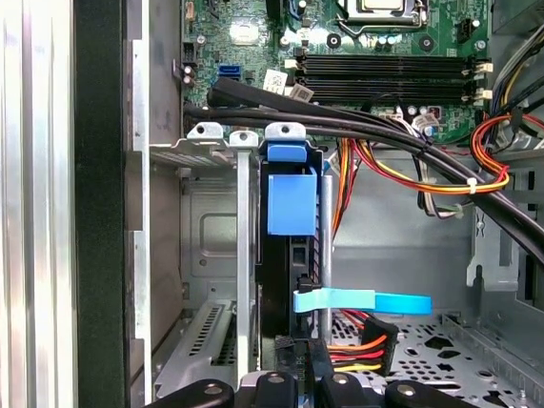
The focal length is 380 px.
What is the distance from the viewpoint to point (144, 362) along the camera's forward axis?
15.5 centimetres

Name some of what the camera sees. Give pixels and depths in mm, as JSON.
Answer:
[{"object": "glossy blue plastic rail", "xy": [290, 203], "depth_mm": 162}, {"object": "grey sheet-metal drive cage", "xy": [212, 147], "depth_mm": 180}, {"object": "disk", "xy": [292, 287], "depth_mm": 164}]

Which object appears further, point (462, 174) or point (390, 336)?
point (462, 174)

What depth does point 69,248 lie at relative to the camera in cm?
31.9

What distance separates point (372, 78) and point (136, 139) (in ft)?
0.688

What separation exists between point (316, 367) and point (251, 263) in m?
0.058

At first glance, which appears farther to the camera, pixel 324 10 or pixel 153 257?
pixel 324 10

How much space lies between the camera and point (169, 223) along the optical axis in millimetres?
277

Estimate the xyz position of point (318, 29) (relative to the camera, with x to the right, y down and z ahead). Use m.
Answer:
(0.037, -0.139, 0.297)

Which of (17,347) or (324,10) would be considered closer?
(324,10)

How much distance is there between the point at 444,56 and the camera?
0.294 metres

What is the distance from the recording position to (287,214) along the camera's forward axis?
162mm

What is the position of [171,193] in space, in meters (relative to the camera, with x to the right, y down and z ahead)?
(-0.075, -0.008, 0.286)

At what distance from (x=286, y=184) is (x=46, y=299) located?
268 millimetres

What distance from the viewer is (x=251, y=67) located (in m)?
0.299

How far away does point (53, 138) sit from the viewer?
31.6 cm

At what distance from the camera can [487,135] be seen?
0.285 m

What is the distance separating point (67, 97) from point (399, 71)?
272 mm
